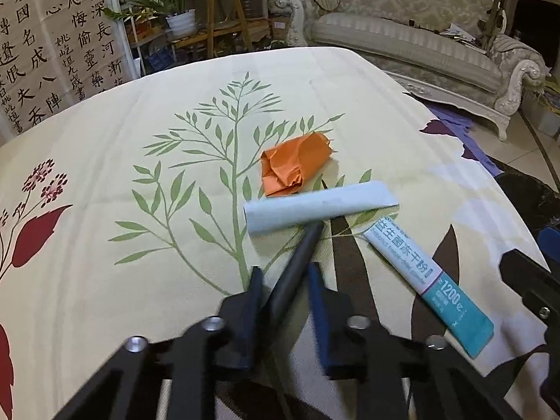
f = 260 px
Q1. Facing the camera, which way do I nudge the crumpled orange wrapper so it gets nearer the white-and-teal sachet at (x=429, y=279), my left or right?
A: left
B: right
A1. A: left

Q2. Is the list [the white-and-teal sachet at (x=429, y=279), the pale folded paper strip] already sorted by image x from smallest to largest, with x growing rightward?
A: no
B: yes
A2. A: no

